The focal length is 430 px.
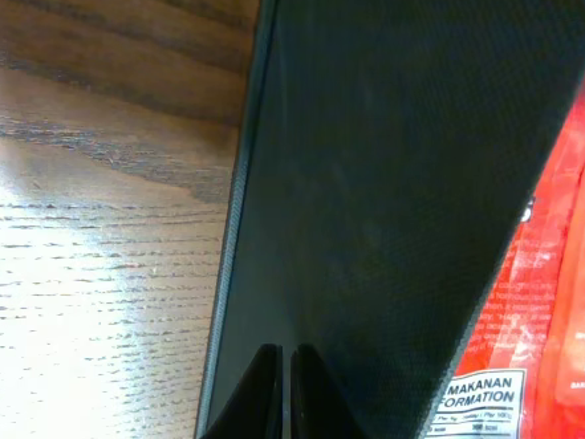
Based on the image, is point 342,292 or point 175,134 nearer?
point 342,292

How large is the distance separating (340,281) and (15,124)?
0.261ft

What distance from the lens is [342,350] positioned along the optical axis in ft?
0.278

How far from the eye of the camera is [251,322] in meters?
0.124

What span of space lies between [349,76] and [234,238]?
68 mm

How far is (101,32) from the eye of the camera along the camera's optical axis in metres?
0.094

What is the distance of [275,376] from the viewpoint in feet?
0.258

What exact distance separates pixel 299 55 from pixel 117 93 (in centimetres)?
4.4

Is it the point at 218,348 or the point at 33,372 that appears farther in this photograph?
the point at 218,348

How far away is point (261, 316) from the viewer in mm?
117

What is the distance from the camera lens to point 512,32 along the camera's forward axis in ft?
0.172

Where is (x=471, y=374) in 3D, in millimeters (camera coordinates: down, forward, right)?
(36, 100, 41)

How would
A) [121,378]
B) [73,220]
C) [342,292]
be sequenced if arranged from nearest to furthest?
[342,292] → [73,220] → [121,378]

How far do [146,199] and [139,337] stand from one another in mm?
48

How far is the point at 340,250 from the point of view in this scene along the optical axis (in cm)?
8.4

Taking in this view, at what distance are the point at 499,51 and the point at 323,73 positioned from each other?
40mm

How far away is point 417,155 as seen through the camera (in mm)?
66

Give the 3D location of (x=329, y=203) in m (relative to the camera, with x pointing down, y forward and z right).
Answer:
(-0.003, 0.087, 0.007)

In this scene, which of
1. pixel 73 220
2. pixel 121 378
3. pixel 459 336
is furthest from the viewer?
pixel 121 378

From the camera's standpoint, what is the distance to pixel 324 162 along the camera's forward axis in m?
0.088

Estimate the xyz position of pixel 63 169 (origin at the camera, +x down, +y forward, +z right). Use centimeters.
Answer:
(-1.2, 10.4, -5.6)

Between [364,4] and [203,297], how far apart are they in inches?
3.98

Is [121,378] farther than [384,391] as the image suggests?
Yes
